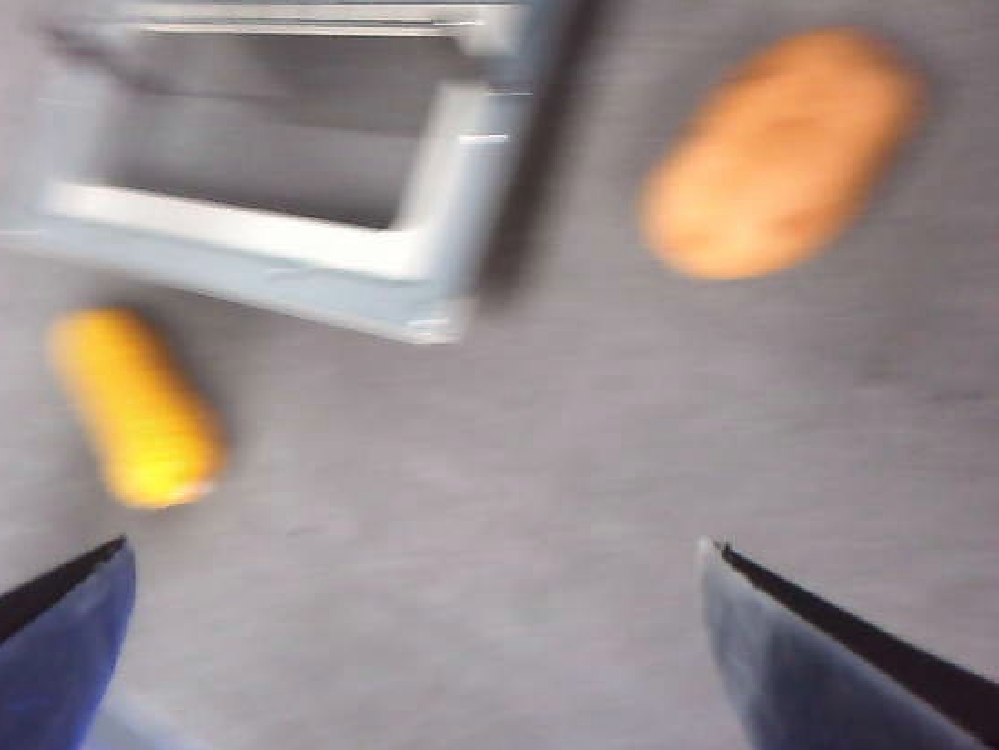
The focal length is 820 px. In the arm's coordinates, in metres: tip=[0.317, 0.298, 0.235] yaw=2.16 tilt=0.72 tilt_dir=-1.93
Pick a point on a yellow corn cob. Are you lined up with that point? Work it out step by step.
Yellow corn cob: at (151, 430)
Going straight down, the gripper lands at: (676, 566)
Error right in the image ≈ -0.243 m
Error up in the image ≈ 0.064 m
Image right, in the arm's axes = (cos(yaw), sin(yaw)) = (cos(2.16), sin(2.16)) = (-0.556, 0.831)
Image up, in the arm's axes = (-sin(yaw), cos(yaw)) = (-0.831, -0.556)
Move = error right * image right + error up * image up = -0.243 * (-0.556, 0.831) + 0.064 * (-0.831, -0.556) = (0.082, -0.238) m
Target = tip + move = (0.317, 0.298) + (0.082, -0.238) = (0.399, 0.060) m
Length of the move = sqrt(0.082^2 + (-0.238)^2) = 0.252 m
Lined up (within 0.02 m)? 0.252 >= 0.02, so no
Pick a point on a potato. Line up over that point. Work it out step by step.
Potato: at (787, 148)
Going straight down, the gripper lands at: (676, 566)
Error right in the image ≈ 0.053 m
Error up in the image ≈ 0.134 m
Image right, in the arm's axes = (cos(yaw), sin(yaw)) = (cos(2.16), sin(2.16)) = (-0.556, 0.831)
Image up, in the arm's axes = (-sin(yaw), cos(yaw)) = (-0.831, -0.556)
Move = error right * image right + error up * image up = 0.053 * (-0.556, 0.831) + 0.134 * (-0.831, -0.556) = (-0.141, -0.030) m
Target = tip + move = (0.317, 0.298) + (-0.141, -0.030) = (0.176, 0.268) m
Length of the move = sqrt((-0.141)^2 + (-0.030)^2) = 0.144 m
Lined up to begin with (within 0.02 m)? 0.144 >= 0.02, so no
